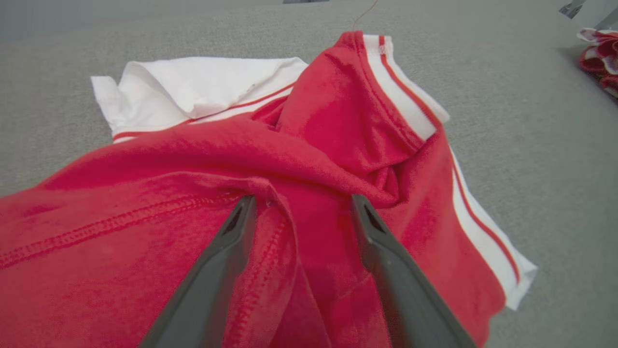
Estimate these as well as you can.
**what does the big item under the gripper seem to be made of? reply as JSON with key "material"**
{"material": "fabric"}

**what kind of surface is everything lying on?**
It's all on a plain grey, flat surface.

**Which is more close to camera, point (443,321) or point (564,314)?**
point (443,321)

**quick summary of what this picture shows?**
A crumpled red garment with white stripes lies on a grey surface, with two dark gripper fingers reaching over it.

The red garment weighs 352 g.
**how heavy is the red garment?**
352 g

